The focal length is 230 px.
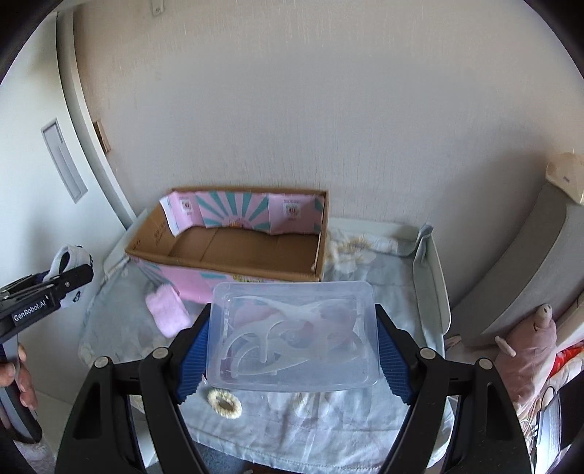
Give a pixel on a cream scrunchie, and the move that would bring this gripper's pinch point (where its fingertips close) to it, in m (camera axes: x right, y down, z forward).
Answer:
[225,402], offset (-0.093, 0.168, 0.108)

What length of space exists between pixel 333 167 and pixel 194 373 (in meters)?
0.337

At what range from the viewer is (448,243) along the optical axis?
1.347 ft

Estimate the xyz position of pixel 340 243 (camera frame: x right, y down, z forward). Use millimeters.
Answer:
(84, -8, 416)

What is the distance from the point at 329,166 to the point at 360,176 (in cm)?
5.4

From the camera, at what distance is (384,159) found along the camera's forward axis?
0.319 metres

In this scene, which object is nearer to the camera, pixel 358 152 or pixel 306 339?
pixel 306 339

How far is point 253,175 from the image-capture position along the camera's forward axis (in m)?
0.362

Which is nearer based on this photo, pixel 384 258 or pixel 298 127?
pixel 298 127

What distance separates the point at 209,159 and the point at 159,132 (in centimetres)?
11.2

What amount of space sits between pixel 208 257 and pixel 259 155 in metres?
0.204

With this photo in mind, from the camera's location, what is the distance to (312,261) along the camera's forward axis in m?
0.388

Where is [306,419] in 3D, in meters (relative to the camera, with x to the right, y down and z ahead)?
(0.014, 0.218, 0.226)

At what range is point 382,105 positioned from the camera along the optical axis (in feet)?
0.846

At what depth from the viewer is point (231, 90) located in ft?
0.837

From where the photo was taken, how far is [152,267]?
0.301m

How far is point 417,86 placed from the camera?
0.223 meters

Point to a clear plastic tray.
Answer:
(292,332)

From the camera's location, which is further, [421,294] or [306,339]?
[421,294]
